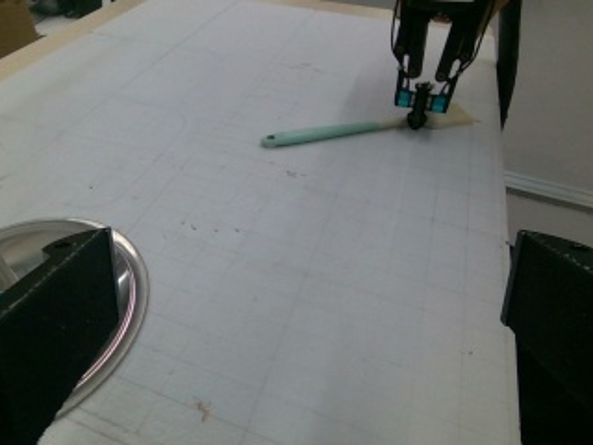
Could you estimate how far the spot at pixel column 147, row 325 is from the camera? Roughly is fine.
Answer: About 22 centimetres
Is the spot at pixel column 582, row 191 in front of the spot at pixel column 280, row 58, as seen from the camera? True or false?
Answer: False
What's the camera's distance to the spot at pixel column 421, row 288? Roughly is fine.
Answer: About 25 centimetres
